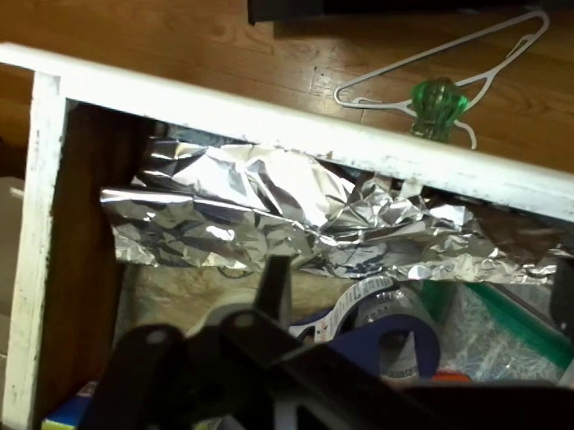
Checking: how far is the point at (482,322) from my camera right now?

31.7cm or so.

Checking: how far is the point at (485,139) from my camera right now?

95.2cm or so.

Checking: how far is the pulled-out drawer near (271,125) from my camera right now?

24.3cm or so.

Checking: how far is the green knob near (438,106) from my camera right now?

25.3cm or so.

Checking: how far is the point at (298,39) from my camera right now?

101.1cm or so.

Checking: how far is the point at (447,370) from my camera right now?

32.8cm or so.

